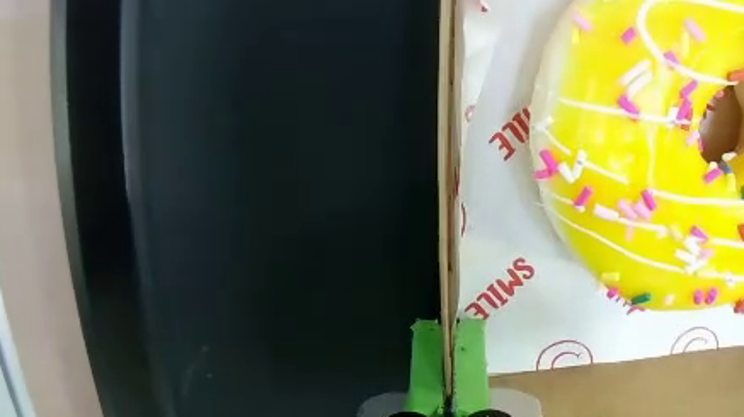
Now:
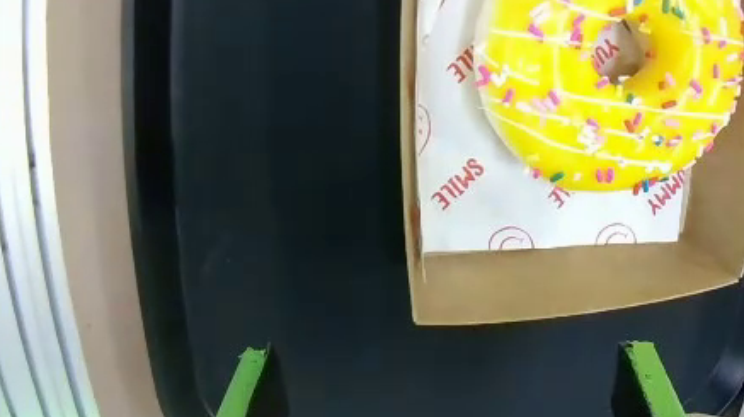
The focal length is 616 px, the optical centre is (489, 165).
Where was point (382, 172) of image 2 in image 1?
[402, 273]
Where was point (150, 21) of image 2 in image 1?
[86, 77]
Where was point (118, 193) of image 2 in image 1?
[67, 292]
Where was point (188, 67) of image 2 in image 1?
[139, 137]
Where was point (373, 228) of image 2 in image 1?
[392, 341]
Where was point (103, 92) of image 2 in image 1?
[37, 168]
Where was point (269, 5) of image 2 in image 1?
[243, 53]
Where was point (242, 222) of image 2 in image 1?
[222, 333]
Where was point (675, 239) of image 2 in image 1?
out of view
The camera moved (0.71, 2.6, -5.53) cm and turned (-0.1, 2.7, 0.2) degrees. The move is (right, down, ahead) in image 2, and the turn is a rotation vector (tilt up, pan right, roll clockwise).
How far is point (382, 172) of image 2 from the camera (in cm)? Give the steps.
Same point in image 1: (402, 273)
Lens distortion: small
With the camera's turn undone = (402, 273) rotated by (0.1, -2.7, -0.2) degrees = (373, 273)
Parallax in y = 273 − 172 = 101 px
Pixels from centre = 273 − 165 = 108 px
Depth = (focal length × move down − pixels from centre × move ahead) ÷ parallax = (616 × 2.6 − 108 × (-5.53)) ÷ 101 = (1601.6 − (-597.24)) ÷ 101 = 2198.84 ÷ 101 = 21.8 cm
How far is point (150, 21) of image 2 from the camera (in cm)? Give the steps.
Same point in image 1: (86, 77)
Lens distortion: too large to triangulate
Depth ≈ 17.6 cm
